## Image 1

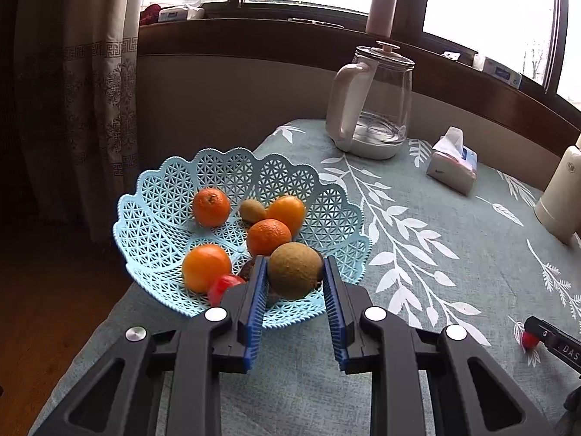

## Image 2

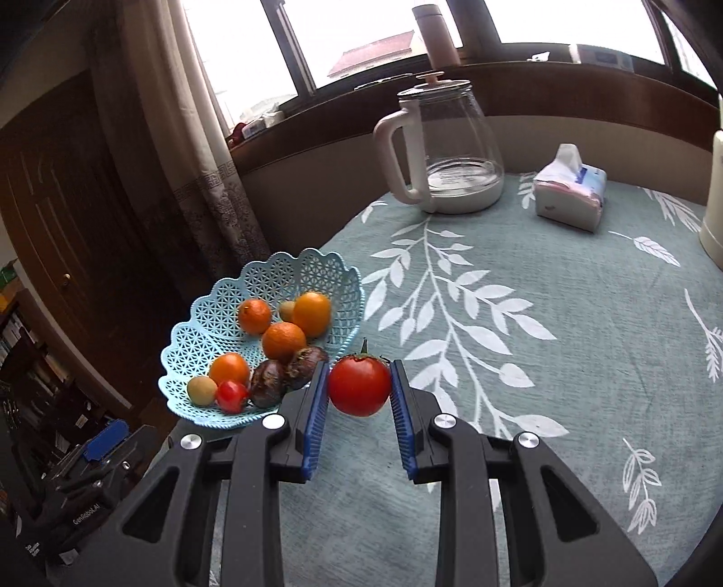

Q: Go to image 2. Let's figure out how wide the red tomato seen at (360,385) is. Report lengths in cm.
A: 3.1 centimeters
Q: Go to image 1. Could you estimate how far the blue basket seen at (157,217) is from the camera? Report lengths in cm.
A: Around 23.1 centimeters.
